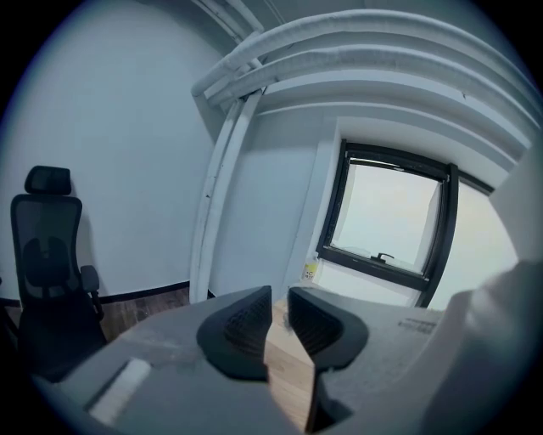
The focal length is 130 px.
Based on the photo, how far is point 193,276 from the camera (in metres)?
0.934

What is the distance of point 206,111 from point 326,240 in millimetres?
1603

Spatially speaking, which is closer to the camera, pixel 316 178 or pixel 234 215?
pixel 316 178

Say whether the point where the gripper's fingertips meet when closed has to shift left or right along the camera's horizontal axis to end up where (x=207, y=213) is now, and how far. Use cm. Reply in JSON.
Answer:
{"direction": "left", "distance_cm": 50.4}

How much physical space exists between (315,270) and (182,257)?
1.257 m

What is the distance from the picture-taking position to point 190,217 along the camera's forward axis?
112.2 centimetres

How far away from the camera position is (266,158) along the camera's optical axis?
91.3cm

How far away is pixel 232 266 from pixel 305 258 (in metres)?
0.642

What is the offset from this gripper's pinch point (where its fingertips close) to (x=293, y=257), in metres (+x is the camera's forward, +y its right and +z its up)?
(0.619, 0.108, -0.162)

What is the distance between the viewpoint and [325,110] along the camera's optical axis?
0.677m

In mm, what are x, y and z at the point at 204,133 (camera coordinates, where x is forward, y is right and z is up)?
(1010, -669, 837)

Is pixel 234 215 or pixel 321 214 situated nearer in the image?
pixel 321 214

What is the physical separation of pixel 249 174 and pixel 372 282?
4.098ft

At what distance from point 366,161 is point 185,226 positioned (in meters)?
1.664

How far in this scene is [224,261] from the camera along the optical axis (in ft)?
3.484

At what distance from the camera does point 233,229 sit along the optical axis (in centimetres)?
102.8

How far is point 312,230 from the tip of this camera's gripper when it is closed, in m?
0.613

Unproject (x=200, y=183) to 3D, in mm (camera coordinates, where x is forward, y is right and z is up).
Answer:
(1132, -722, 358)

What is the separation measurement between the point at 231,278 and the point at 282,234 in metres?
0.621

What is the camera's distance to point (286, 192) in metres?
0.806

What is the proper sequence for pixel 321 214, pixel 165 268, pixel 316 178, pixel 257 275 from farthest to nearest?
pixel 165 268 → pixel 257 275 → pixel 321 214 → pixel 316 178

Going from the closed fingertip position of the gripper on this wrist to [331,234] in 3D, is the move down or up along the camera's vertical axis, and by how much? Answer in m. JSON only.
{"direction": "down", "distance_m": 0.056}

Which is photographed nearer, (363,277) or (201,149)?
(363,277)

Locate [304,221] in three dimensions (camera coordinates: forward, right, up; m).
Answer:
(0.716, 0.171, -0.006)

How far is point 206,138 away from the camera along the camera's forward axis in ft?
3.422

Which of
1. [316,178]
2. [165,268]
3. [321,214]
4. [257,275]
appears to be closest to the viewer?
[316,178]

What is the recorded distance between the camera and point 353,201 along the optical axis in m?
0.886
